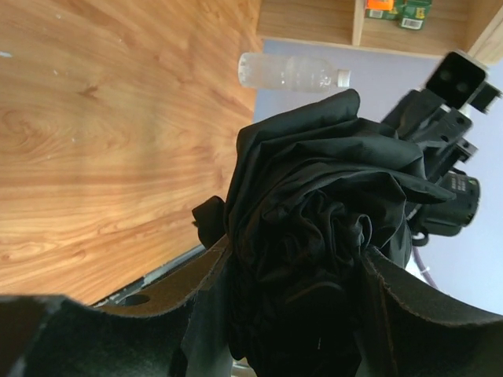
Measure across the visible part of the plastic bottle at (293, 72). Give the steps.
Real span: about 6.1 cm
Opposite edges: (292, 90), (295, 56)
Span in pixels = sqrt((295 - 292)^2 + (90 - 56)^2) = 34 px
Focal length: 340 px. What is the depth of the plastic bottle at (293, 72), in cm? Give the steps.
Distance from the camera = focal length * real span / span in pixels = 340 * 6.1 / 34 = 61.0 cm
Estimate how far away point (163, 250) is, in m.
0.463
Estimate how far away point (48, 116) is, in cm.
25.2
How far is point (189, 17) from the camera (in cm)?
43.0
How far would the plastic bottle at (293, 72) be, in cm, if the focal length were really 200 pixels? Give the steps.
Distance from the camera = focal length * real span / span in pixels = 200 * 6.1 / 34 = 35.9 cm
